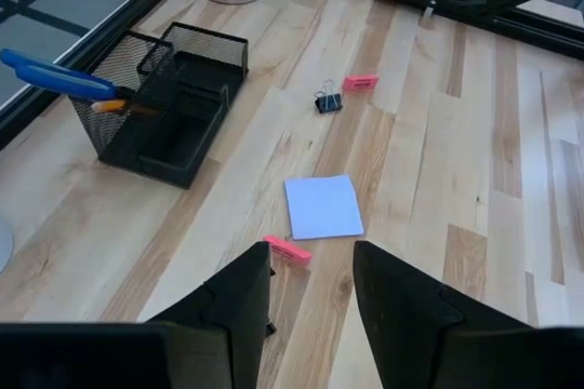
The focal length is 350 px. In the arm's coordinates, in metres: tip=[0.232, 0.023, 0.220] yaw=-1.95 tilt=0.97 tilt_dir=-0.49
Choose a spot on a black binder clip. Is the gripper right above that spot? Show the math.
Black binder clip: pixel (329, 101)
Spot straight below the gripper: (252, 374)
Gap right in the picture ≈ 0.083 m
Gap up in the picture ≈ 0.326 m
Picture right, in the arm's axes = (cos(yaw), sin(yaw)) = (cos(-1.95), sin(-1.95)) = (-0.370, -0.929)
Picture up, in the arm's axes = (-sin(yaw), cos(yaw)) = (0.929, -0.370)
Move = gap right · picture right + gap up · picture up = 0.083 · (-0.370, -0.929) + 0.326 · (0.929, -0.370) = (0.272, -0.198) m
New position = tip + move = (0.232, 0.023) + (0.272, -0.198) = (0.504, -0.175) m
Length of the move = √(0.272² + (-0.198)²) = 0.336 m
Lined up (within 0.02 m)? 0.336 ≥ 0.02, so no
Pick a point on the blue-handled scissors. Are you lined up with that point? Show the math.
Blue-handled scissors: pixel (38, 71)
Spot straight below the gripper: (252, 374)
Gap right in the picture ≈ -0.174 m
Gap up in the picture ≈ 0.167 m
Picture right, in the arm's axes = (cos(yaw), sin(yaw)) = (cos(-1.95), sin(-1.95)) = (-0.370, -0.929)
Picture up, in the arm's axes = (-sin(yaw), cos(yaw)) = (0.929, -0.370)
Move = gap right · picture right + gap up · picture up = -0.174 · (-0.370, -0.929) + 0.167 · (0.929, -0.370) = (0.220, 0.100) m
New position = tip + move = (0.232, 0.023) + (0.220, 0.100) = (0.452, 0.123) m
Length of the move = √(0.220² + 0.100²) = 0.242 m
Lined up (within 0.02 m)? 0.242 ≥ 0.02, so no
